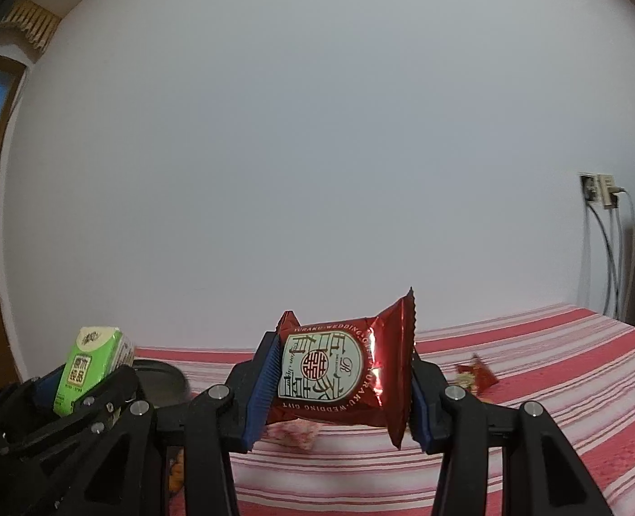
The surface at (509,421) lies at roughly 6.0 cm from the camera.
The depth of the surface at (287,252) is 49.5 cm.
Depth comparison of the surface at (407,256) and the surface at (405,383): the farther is the surface at (407,256).
